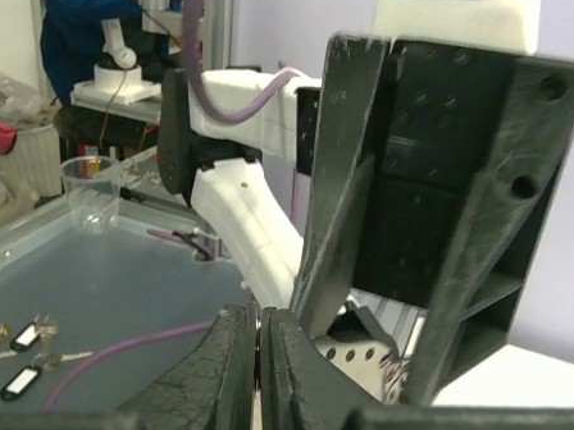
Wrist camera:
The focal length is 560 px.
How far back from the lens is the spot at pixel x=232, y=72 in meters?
0.479 m
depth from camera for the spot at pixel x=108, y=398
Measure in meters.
0.520 m
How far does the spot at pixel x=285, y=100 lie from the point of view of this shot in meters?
0.380 m
